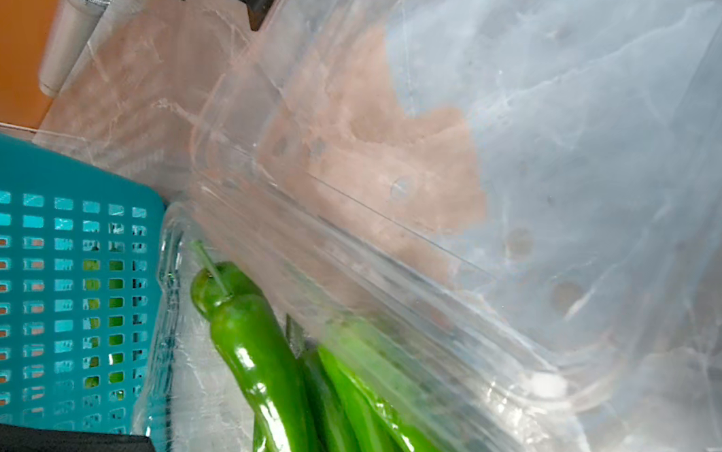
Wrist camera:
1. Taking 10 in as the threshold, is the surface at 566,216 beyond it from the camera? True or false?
false
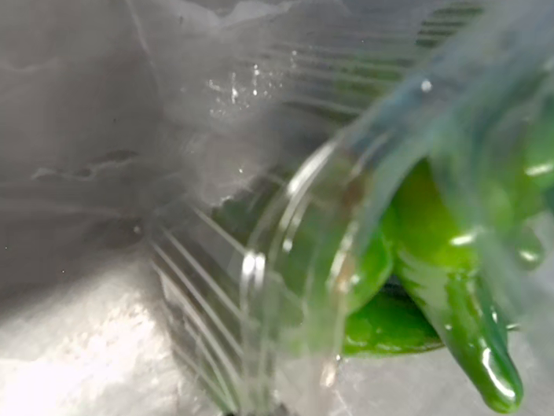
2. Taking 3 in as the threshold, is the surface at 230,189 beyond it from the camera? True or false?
true
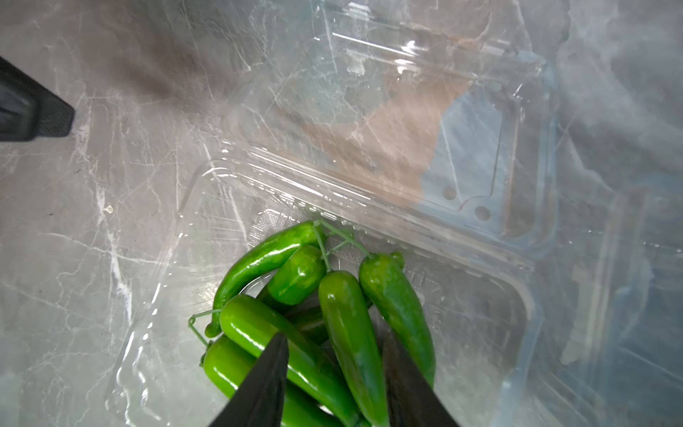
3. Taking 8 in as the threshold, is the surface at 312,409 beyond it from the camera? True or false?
false
